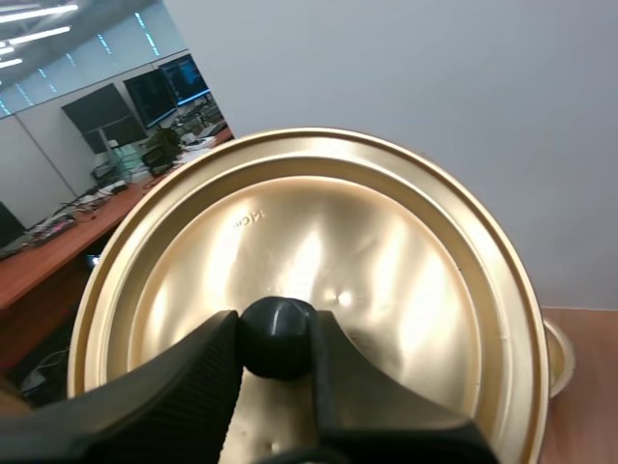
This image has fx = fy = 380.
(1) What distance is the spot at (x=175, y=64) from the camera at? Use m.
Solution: 3.40
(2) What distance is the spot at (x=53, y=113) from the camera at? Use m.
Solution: 2.47
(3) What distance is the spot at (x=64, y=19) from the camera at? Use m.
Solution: 2.98
